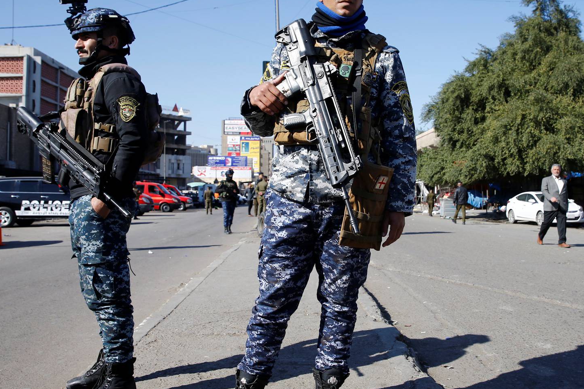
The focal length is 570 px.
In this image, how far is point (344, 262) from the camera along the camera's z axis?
2.60m

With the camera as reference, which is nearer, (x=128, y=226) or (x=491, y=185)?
(x=128, y=226)

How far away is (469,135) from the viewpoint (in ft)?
92.7

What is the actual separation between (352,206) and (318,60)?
2.29 feet

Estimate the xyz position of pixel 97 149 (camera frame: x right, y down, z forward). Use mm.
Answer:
(-1033, -240, 3090)

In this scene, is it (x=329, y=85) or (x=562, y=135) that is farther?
(x=562, y=135)

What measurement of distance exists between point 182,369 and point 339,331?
4.23 feet

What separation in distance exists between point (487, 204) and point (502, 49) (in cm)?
939

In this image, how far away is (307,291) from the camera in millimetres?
6056

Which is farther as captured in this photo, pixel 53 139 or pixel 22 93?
pixel 22 93

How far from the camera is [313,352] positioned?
3.78m

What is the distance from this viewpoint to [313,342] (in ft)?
13.1

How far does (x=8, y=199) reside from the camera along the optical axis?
19.4 meters

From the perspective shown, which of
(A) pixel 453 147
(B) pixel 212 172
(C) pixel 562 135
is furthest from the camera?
(B) pixel 212 172

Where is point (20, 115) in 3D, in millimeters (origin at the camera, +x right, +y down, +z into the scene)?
(-1671, -491, 3606)

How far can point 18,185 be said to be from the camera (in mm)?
19384

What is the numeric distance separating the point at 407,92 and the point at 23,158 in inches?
1590

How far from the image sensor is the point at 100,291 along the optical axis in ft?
9.64

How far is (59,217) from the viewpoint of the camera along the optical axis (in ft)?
66.0

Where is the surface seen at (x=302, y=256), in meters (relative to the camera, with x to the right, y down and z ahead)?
(0.05, 0.29, 2.63)

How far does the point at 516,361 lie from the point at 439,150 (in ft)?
90.0

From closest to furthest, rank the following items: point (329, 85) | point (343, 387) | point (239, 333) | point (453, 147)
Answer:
1. point (329, 85)
2. point (343, 387)
3. point (239, 333)
4. point (453, 147)

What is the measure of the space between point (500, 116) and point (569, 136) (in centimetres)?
328
